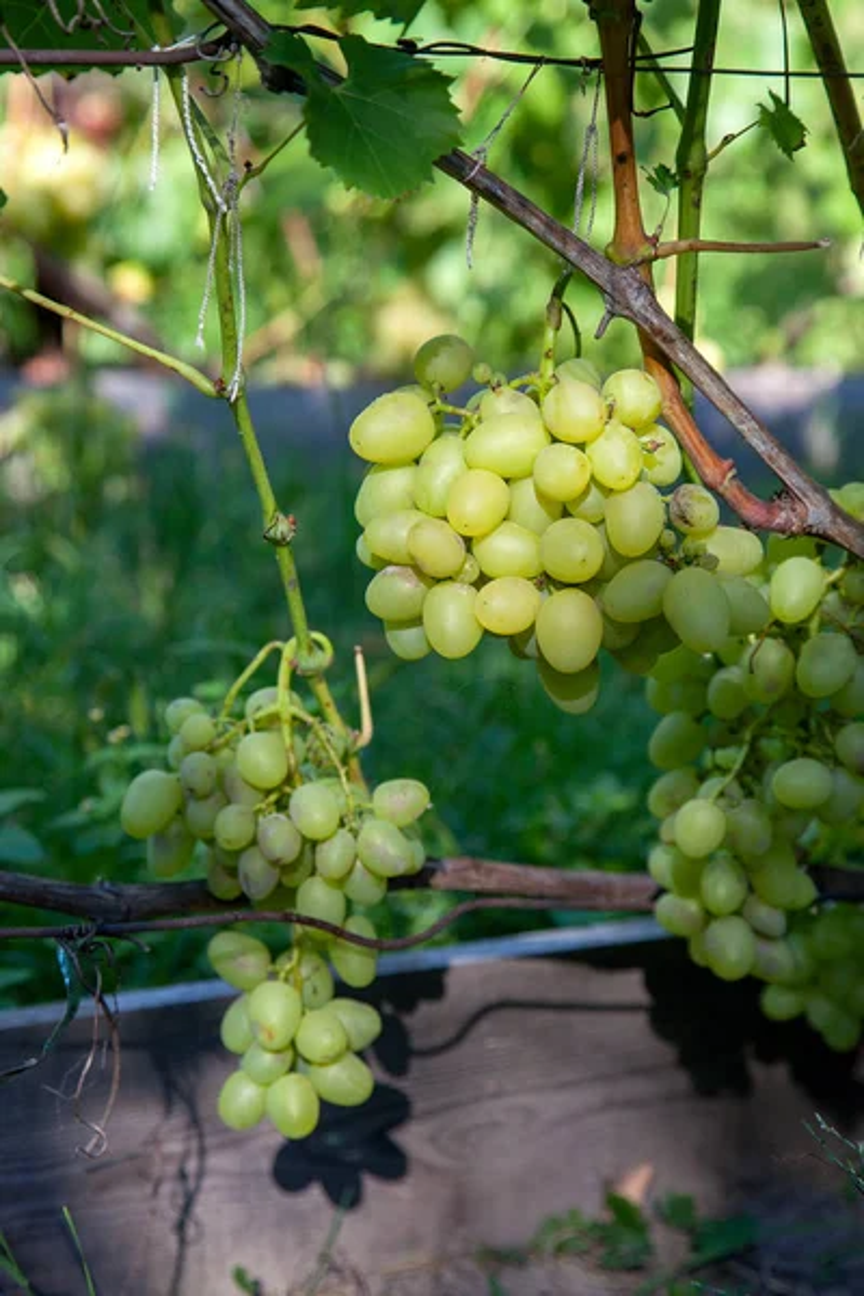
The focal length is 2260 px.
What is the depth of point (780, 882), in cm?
100.2
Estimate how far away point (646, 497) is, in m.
0.816
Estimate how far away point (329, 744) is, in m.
0.936
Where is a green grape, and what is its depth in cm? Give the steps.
Position in the image: (392, 428)
Edge pixels: (353, 448), (428, 411)
Apparent size = sqrt((428 - 353)**2 + (448 - 411)**2) = 84 px
Physical size ~ 3.1 cm
Distance from the camera = focal length * physical size / apparent size = 2260 * 3.1 / 84 = 83.4 cm
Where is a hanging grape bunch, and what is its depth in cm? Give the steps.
Position in the image: (286, 862)
Edge pixels: (255, 659), (312, 1130)
Apparent size = sqrt((312 - 255)**2 + (1130 - 659)**2) = 474 px
Physical size ~ 19.7 cm
Distance from the camera = focal length * physical size / apparent size = 2260 * 19.7 / 474 = 93.9 cm
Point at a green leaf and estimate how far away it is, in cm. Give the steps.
Position in the image: (381, 119)
Edge pixels: (340, 42), (426, 180)
Apparent size = sqrt((426 - 340)**2 + (180 - 42)**2) = 163 px
Physical size ~ 5.7 cm
Distance from the camera = focal length * physical size / apparent size = 2260 * 5.7 / 163 = 79.0 cm
